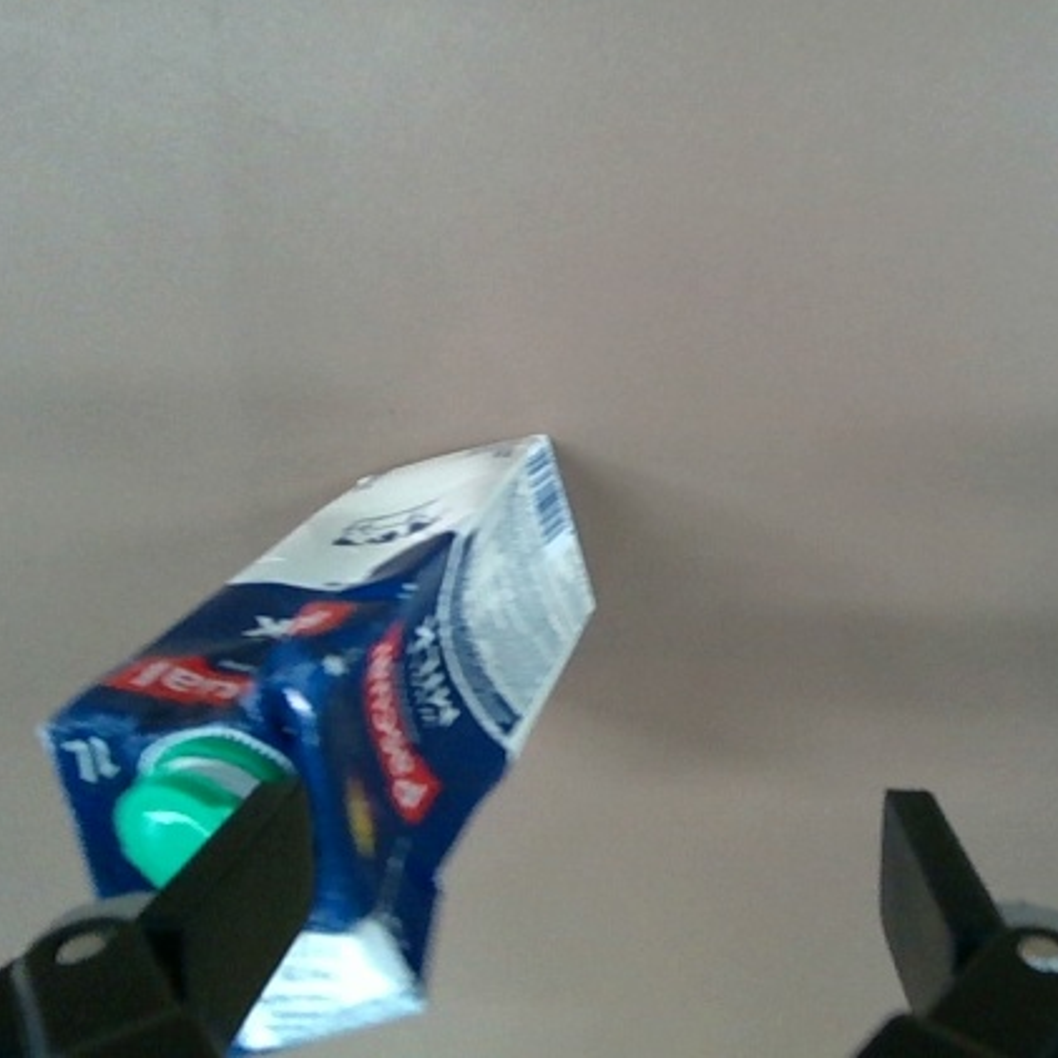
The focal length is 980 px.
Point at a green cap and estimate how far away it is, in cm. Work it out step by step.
Position in the image: (202, 775)
Opposite edges: (123, 854), (247, 740)
Size in pixels = √((247 - 123)² + (854 - 740)²) = 168 px
True size ≈ 3.0 cm
Distance = focal length × true size / size in pixels = 980 × 3.0 / 168 = 17.5 cm
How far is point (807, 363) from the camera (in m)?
0.34
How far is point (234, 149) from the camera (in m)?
0.34
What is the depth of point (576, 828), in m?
0.39
